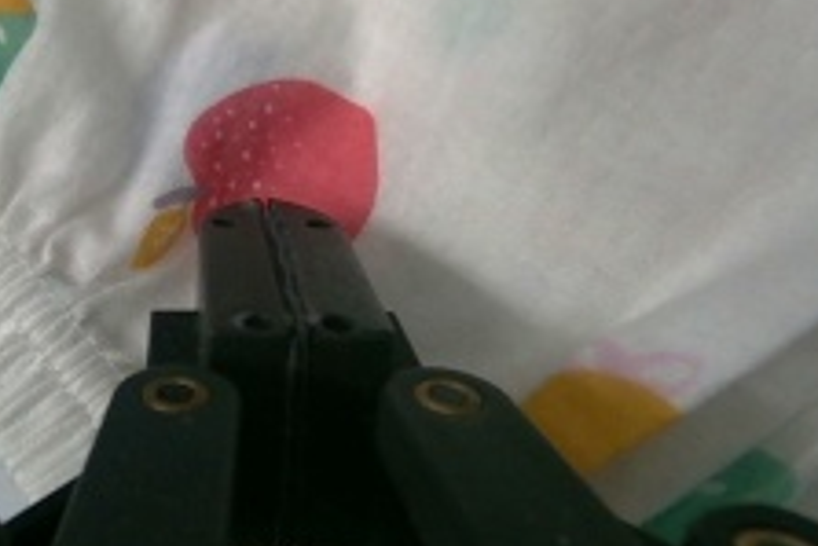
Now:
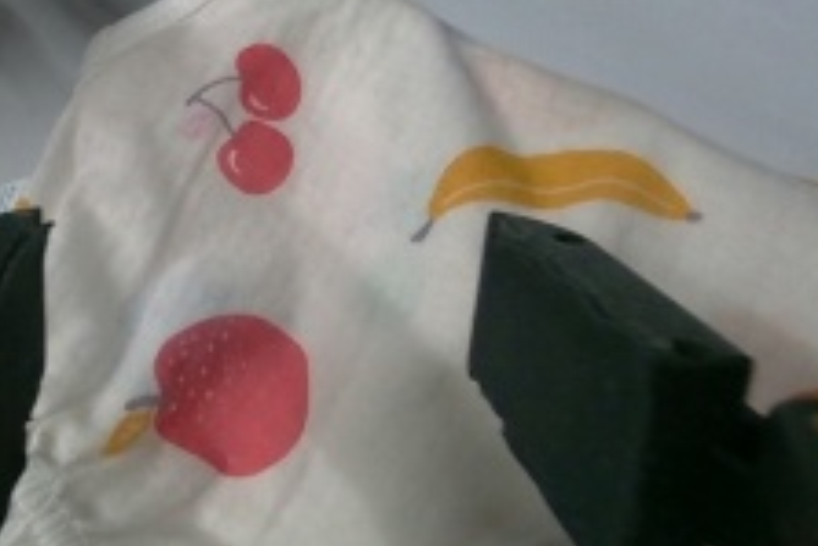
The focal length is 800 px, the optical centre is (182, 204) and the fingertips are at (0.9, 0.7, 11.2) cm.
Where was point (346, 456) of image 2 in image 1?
[433, 223]
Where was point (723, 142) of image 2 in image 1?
out of view
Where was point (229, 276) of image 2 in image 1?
[268, 35]
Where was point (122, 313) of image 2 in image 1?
[139, 94]
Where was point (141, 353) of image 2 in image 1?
[166, 139]
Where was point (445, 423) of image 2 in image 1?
[569, 156]
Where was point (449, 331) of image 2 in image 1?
[563, 32]
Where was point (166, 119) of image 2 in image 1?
out of view
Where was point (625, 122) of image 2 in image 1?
out of view
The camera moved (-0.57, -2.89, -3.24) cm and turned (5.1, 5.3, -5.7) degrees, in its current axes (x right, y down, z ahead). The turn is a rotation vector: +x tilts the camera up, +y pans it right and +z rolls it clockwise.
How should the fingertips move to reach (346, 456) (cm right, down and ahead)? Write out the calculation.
Match in image 1: (433, 223)
Lens distortion: small
With the camera's turn undone = (433, 223) rotated by (-5.1, -5.3, 5.7) degrees = (349, 314)
Parallax in y = 314 − 456 = -142 px
Pixels from centre = 314 − 204 = 110 px
Depth = (focal length × move down − pixels from centre × move ahead) / parallax = (800 × (-2.89) − 110 × (-3.24)) / (-142) = (-2312 − (-356.4)) / (-142) = -1955.6 / (-142) = 13.8 cm
Right of the camera = (x − centre x) × depth / focal length = (346 − 182) × 13.8 / 800 = 2.8 cm
Down from the camera = (y − centre y) × depth / focal length = (456 − 204) × 13.8 / 800 = 4.3 cm
From the fingertips = (right, down, depth) − fingertips = (2.8, 4.3, 13.8) − (0.9, 0.7, 11.2) = (1.9, 3.6, 2.6) cm
If I closed now, would that point be between the fingertips? no
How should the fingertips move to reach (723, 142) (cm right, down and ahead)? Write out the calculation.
Match in image 1: out of view, so can't triangulate
Depth ≈ 14.6 cm
Right of the camera = (x − centre x) × depth / focal length = (723 − 182) × 14.6 / 800 = 9.9 cm
Down from the camera = (y − centre y) × depth / focal length = (142 − 204) × 14.6 / 800 = -1.1 cm
From the fingertips = (right, down, depth) − fingertips = (9.9, -1.1, 14.6) − (0.9, 0.7, 11.2) = (9.0, -1.8, 3.4) cm
If I closed now, would that point be between the fingertips? no
